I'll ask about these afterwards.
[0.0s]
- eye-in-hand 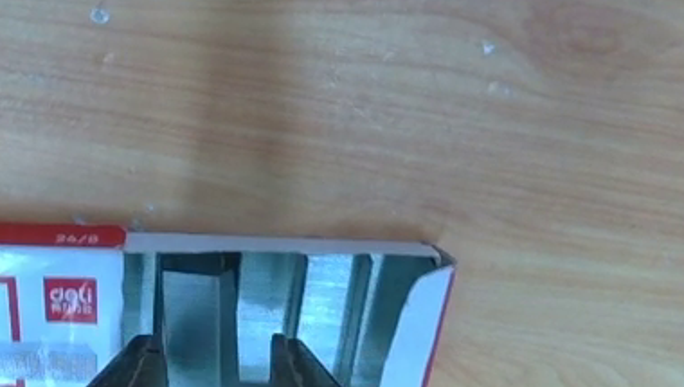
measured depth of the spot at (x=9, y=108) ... 0.14 metres
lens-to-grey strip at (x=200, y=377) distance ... 0.15 metres
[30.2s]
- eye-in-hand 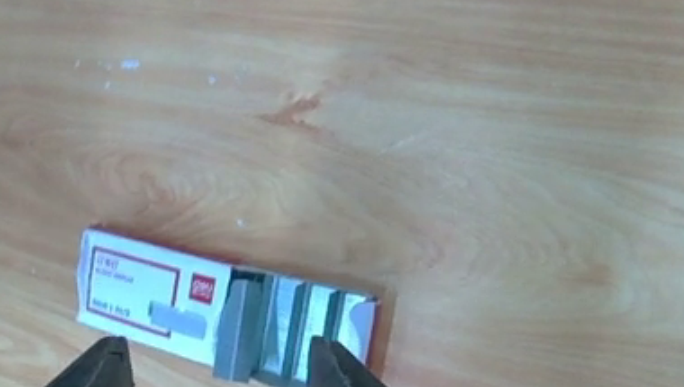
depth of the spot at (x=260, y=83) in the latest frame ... 0.28 metres
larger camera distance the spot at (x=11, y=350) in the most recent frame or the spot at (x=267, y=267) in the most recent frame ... the spot at (x=11, y=350) in the most recent frame
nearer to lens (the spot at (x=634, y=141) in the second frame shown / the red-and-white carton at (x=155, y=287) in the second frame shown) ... the spot at (x=634, y=141) in the second frame shown
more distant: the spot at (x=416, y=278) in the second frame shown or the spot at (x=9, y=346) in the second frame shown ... the spot at (x=9, y=346) in the second frame shown
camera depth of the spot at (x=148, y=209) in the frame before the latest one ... 0.15 metres
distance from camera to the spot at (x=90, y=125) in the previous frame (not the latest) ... 0.14 metres
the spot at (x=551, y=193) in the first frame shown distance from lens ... 0.16 metres
